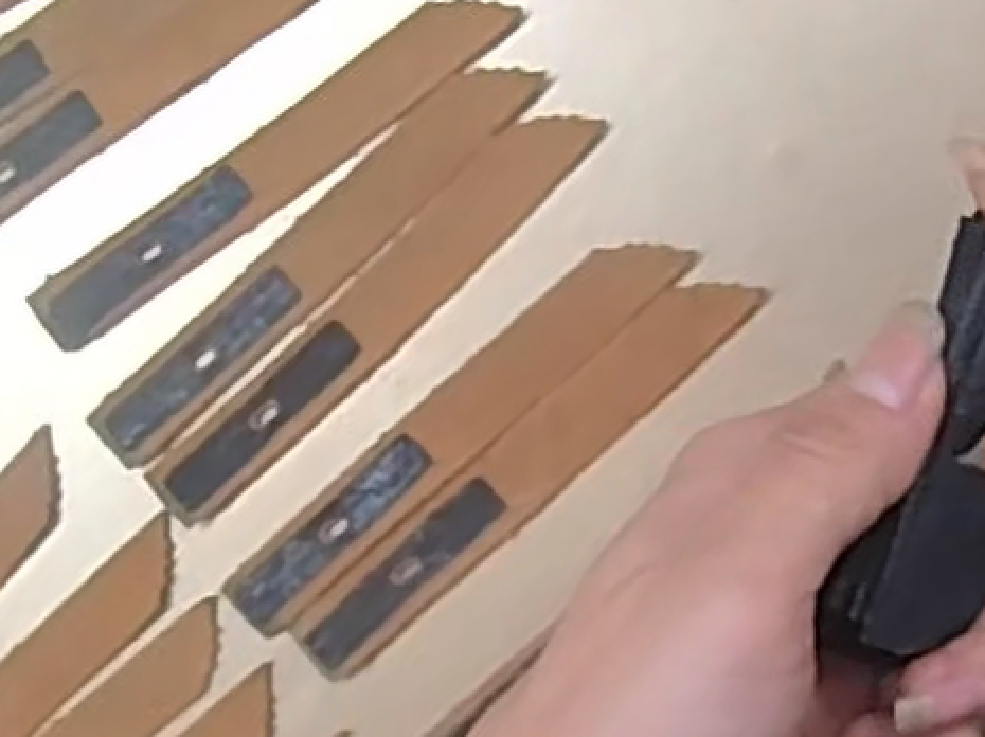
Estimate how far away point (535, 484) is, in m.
0.328
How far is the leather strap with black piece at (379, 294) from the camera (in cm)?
33.4
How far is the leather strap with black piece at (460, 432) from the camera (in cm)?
33.1
